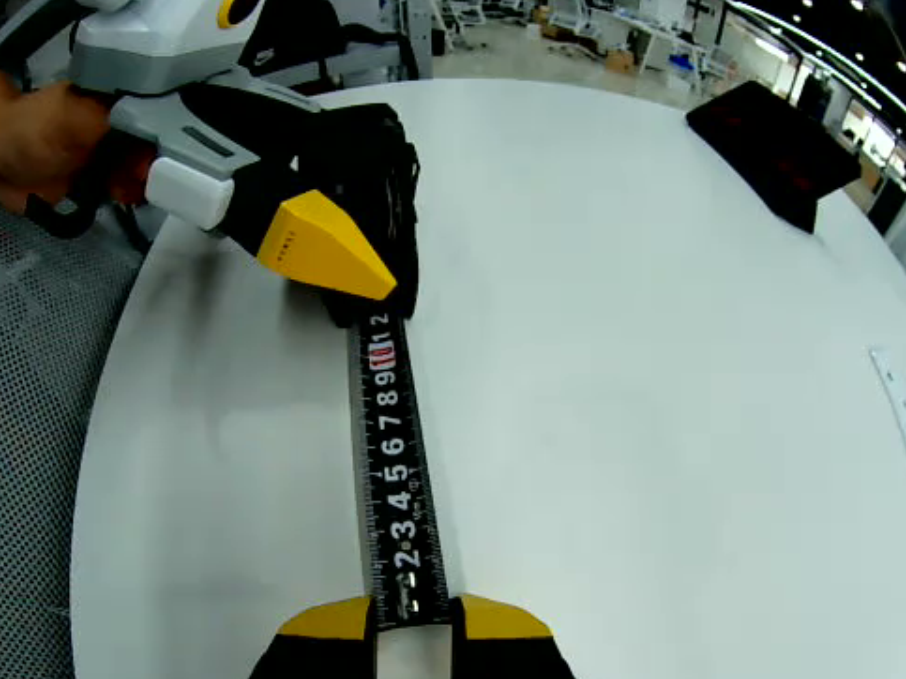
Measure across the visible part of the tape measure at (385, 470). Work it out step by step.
Actual size: about 2.4 cm
Endpoints: (356, 475), (427, 465)
Size in pixels = sqrt((427 - 356)^2 + (475 - 465)^2) = 72 px
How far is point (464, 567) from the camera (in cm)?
13.4
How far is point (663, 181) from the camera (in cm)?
24.8
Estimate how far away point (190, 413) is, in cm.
17.1
